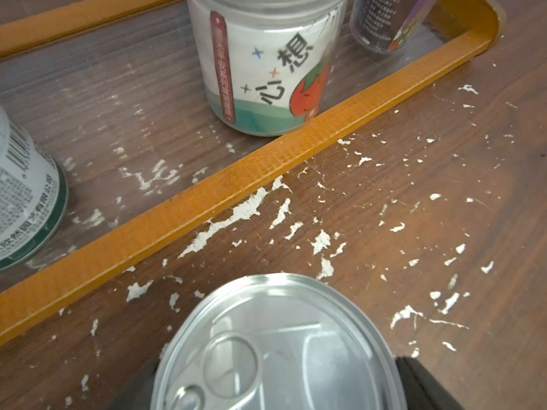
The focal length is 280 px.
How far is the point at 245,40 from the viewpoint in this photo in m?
0.134

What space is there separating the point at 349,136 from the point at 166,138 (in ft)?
0.444

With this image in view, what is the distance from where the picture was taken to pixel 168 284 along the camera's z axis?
0.165 m

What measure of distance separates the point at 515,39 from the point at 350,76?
0.650ft

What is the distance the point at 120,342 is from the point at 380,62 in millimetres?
267

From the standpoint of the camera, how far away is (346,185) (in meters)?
0.203

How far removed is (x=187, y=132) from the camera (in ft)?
0.669

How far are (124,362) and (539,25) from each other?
46.8cm

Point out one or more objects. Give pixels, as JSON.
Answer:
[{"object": "low silver pull-tab tin", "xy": [278, 379]}]

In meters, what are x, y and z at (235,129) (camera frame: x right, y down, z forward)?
(-0.025, -0.047, 0.190)

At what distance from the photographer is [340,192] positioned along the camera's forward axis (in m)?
0.201

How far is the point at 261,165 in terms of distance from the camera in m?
0.175

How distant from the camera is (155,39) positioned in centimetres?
23.3

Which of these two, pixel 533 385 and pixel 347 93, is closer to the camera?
pixel 533 385

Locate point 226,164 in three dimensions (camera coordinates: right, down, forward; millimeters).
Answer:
(-33, -26, 198)

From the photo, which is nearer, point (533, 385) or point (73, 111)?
point (533, 385)

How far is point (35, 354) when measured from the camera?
14.5 cm

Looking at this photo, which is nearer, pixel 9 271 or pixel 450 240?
pixel 9 271
